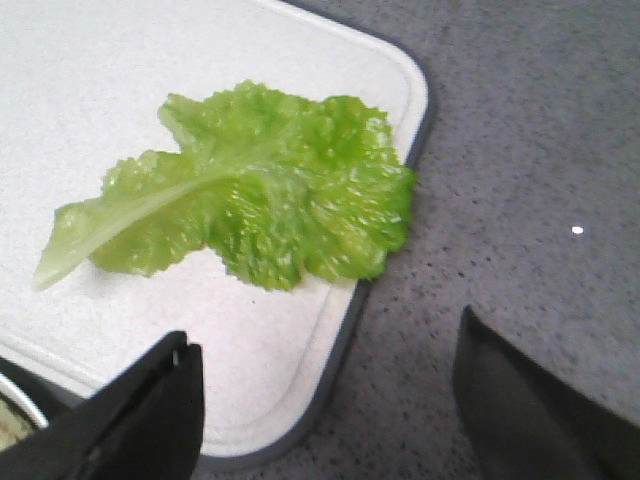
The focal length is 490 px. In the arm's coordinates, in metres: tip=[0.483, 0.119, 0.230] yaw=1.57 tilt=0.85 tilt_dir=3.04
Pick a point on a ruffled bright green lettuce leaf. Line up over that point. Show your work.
Ruffled bright green lettuce leaf: at (250, 206)
Spot straight below the gripper: (304, 418)
Error right in the image ≈ -0.026 m
Error up in the image ≈ 0.086 m
Image right, in the arm's axes = (cos(yaw), sin(yaw)) = (cos(1.57), sin(1.57)) = (0.001, 1.000)
Image up, in the arm's axes = (-sin(yaw), cos(yaw)) = (-1.000, 0.001)
Move = error right × image right + error up × image up = -0.026 × (0.001, 1.000) + 0.086 × (-1.000, 0.001) = (-0.086, -0.026) m
Goal = tip + move = (0.483, 0.119) + (-0.086, -0.026) = (0.397, 0.093) m
Length of the move = √((-0.086)² + (-0.026)²) = 0.090 m
Lined up to begin with (within 0.02 m)? 0.090 ≥ 0.02, so no
